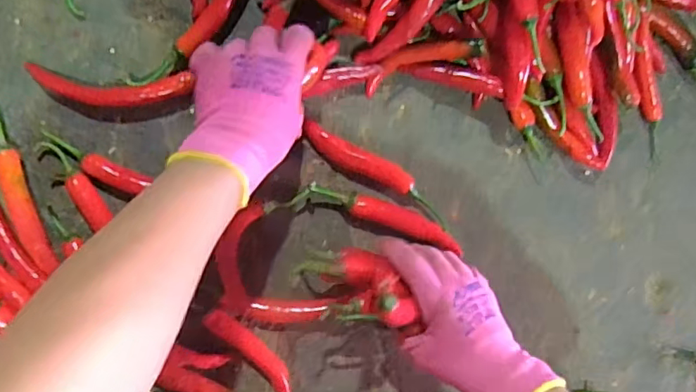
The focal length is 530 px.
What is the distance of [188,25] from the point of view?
1.637ft

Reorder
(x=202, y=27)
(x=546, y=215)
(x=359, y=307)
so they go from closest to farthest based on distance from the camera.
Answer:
(x=359, y=307) → (x=202, y=27) → (x=546, y=215)

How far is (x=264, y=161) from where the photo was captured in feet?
1.329

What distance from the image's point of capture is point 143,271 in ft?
0.930

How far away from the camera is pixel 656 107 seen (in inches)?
20.62

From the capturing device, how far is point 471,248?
1.742ft

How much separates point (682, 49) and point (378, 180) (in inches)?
13.88

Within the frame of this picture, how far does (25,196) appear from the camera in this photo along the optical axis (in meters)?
0.484

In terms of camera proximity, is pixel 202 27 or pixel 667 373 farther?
pixel 667 373

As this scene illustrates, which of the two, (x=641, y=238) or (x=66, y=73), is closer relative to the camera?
(x=66, y=73)

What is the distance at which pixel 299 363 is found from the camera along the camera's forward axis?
0.522 meters

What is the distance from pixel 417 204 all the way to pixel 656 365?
306 millimetres

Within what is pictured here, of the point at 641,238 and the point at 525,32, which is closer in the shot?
the point at 525,32

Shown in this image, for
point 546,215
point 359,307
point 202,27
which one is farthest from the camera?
point 546,215

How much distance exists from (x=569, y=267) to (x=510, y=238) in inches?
2.79

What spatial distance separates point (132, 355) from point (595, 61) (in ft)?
1.566

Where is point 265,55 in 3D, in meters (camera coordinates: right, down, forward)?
(-0.065, -0.112, 0.420)

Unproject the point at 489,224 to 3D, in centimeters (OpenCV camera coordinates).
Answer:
(14.4, 2.9, 53.3)

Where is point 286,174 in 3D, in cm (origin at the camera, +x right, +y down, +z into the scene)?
(-5.9, -2.0, 50.7)

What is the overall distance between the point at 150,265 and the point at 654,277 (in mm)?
508

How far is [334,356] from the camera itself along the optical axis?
522 mm

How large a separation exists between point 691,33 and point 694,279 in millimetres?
261

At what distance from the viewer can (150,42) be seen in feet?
1.644
